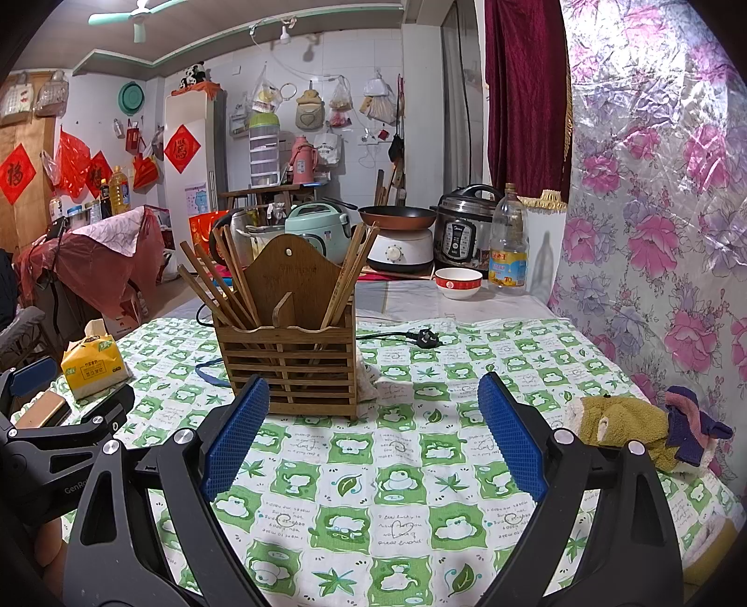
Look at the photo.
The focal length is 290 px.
- Is the bowl seen at (x=457, y=283) small enough across to fit between gripper fingers set to 7 cm?
- no
- Which side of the image would the bowl seen at (x=457, y=283) move toward on its way to the slatted wooden utensil holder seen at (x=302, y=388), the left or the right?
- left
- Picture-wise, is the bowl seen at (x=457, y=283) up or down from the slatted wooden utensil holder seen at (x=302, y=388)?
- up
- Versus the slatted wooden utensil holder seen at (x=302, y=388), is the bowl seen at (x=457, y=283) closer or farther in camera depth?
- farther
